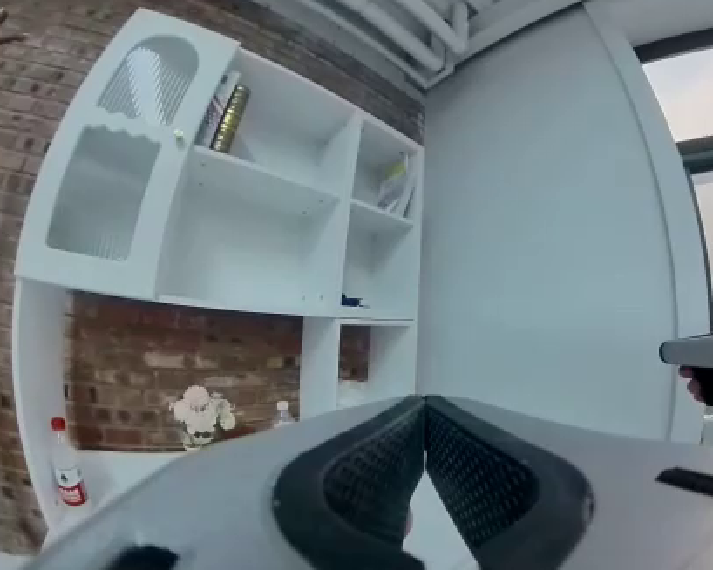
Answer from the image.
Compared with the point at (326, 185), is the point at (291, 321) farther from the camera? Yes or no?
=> yes
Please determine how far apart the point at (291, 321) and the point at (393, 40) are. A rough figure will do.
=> Looks like 52 inches.
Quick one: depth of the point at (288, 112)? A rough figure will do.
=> 31 inches, roughly.
